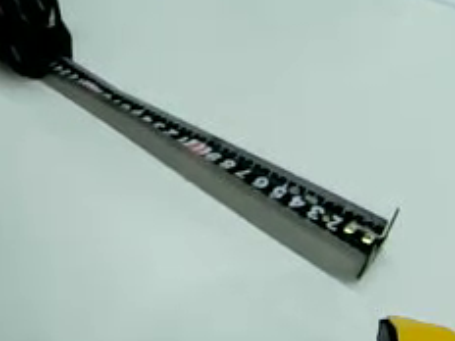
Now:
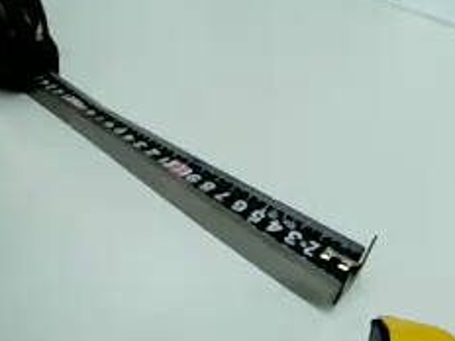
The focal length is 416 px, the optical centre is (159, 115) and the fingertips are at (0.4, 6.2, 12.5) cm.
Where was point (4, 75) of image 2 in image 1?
[17, 61]
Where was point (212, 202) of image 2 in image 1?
[233, 180]
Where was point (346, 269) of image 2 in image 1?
[369, 242]
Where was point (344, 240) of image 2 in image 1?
[366, 213]
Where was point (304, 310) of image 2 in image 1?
[328, 285]
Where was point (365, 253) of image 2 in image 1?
[388, 226]
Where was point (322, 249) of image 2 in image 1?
[345, 223]
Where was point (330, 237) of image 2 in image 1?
[353, 211]
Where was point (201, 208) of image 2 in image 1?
[221, 186]
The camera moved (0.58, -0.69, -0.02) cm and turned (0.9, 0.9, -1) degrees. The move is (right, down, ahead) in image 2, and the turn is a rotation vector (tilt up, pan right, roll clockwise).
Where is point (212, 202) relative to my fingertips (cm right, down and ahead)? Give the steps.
Match in image 1: (233, 180)
Lens distortion: too large to triangulate
Depth by eye ≈ 18.6 cm
Right of the camera = (x - centre x) · depth / focal length = (212 - 159) · 18.6 / 416 = 2.4 cm
Down from the camera = (y - centre y) · depth / focal length = (202 - 115) · 18.6 / 416 = 3.9 cm
Offset = (right, down, depth) - fingertips = (2.4, 3.9, 18.6) - (0.4, 6.2, 12.5) = (2.0, -2.3, 6.1) cm
Would the fingertips close on that exact spot? no
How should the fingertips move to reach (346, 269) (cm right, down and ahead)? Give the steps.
Match in image 1: (369, 242)
Lens distortion: too large to triangulate
Depth by eye ≈ 14.4 cm
Right of the camera ≈ 7.3 cm
Down from the camera ≈ 6.1 cm
Offset = (right, down, depth) - fingertips = (7.3, 6.1, 14.4) - (0.4, 6.2, 12.5) = (6.9, -0.1, 1.9) cm
Would the fingertips close on that exact spot? no
